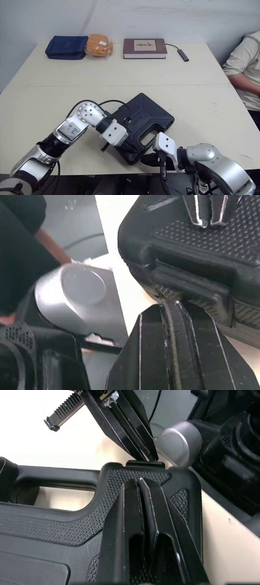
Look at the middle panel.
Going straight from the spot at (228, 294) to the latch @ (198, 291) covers 1.0cm.
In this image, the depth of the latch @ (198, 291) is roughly 8.7cm.
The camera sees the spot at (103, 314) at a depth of 34.4cm.
